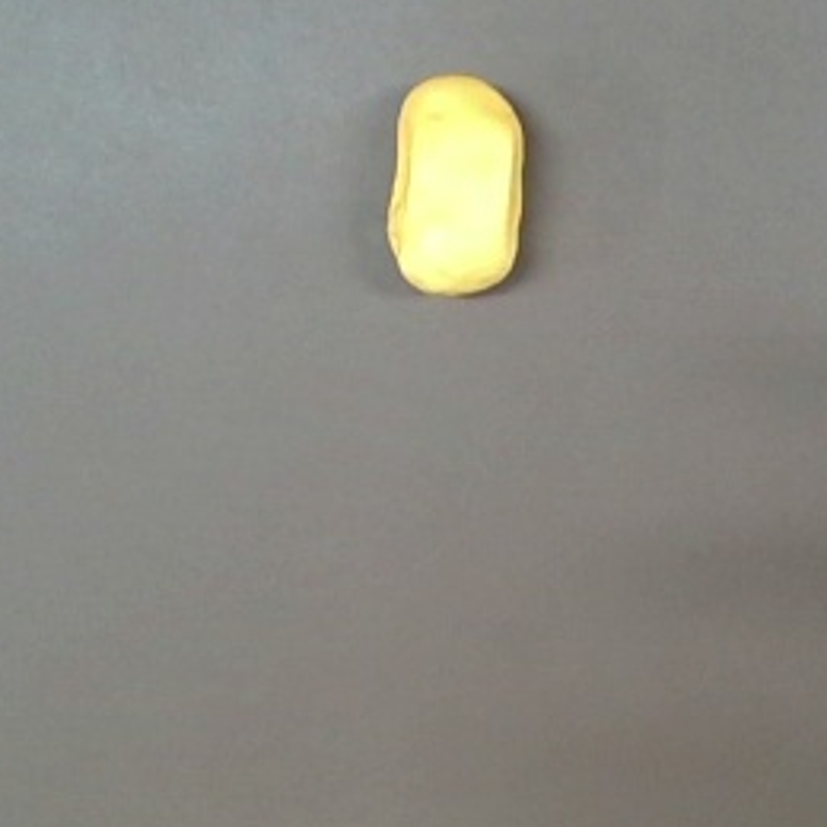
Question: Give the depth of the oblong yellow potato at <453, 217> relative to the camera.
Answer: About 521 mm

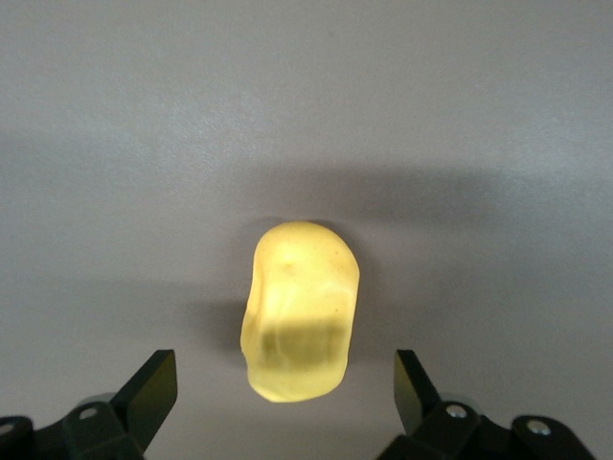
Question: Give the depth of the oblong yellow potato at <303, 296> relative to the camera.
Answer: About 166 mm

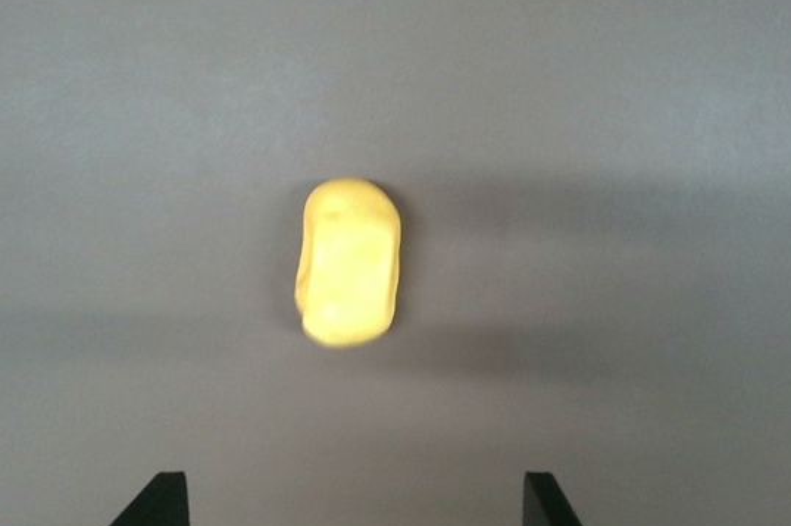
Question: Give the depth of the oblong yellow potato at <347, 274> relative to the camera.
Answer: About 289 mm

